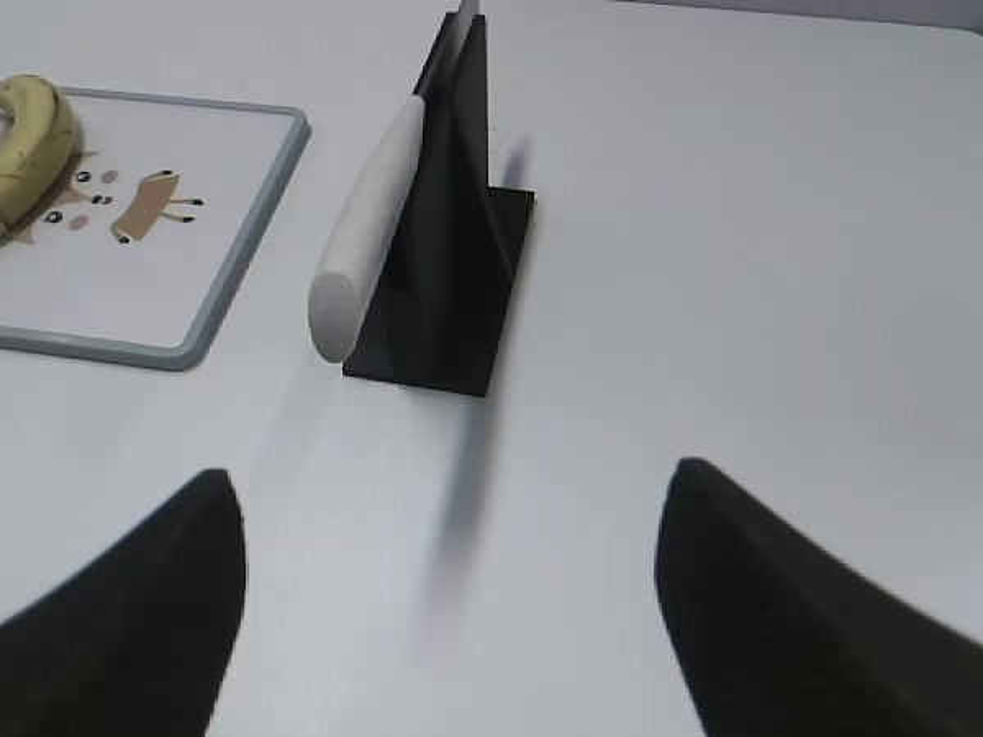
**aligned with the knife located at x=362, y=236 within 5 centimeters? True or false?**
true

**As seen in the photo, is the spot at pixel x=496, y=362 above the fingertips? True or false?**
true

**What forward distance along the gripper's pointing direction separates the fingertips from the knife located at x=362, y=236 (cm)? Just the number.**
17.4

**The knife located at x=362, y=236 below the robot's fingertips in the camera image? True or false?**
false

